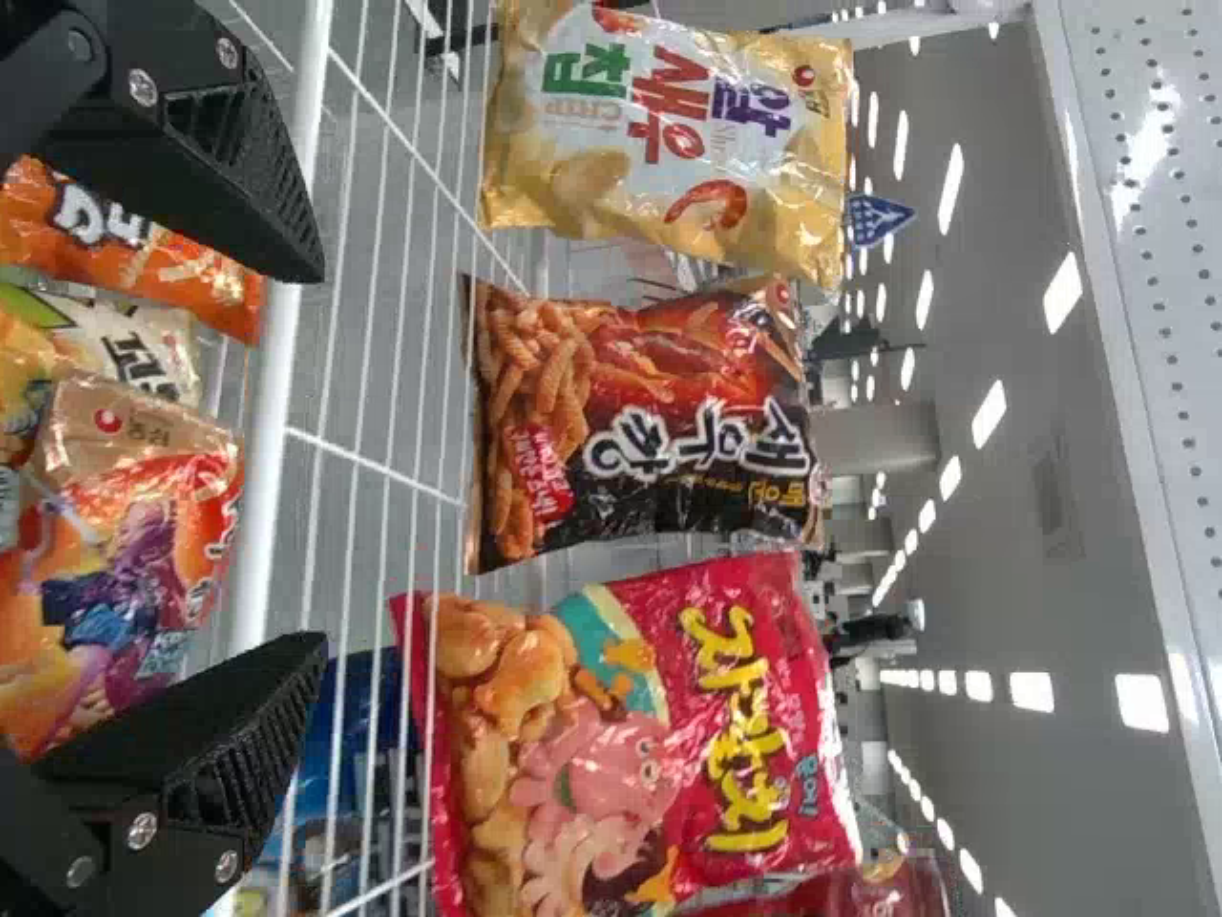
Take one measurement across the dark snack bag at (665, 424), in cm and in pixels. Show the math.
Physical size: about 18.4 cm
Edge pixels: (475, 426), (805, 424)
Apparent size = sqrt((805 - 475)^2 + (426 - 424)^2) = 330 px
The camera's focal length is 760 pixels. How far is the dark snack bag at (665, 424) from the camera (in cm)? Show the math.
Distance from the camera = focal length * physical size / apparent size = 760 * 18.4 / 330 = 42.4 cm
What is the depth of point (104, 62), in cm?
9.8
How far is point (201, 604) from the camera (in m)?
0.47
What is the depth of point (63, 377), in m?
0.37
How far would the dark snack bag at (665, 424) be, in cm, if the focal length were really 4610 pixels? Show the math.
Distance from the camera = focal length * physical size / apparent size = 4610 * 18.4 / 330 = 257.0 cm
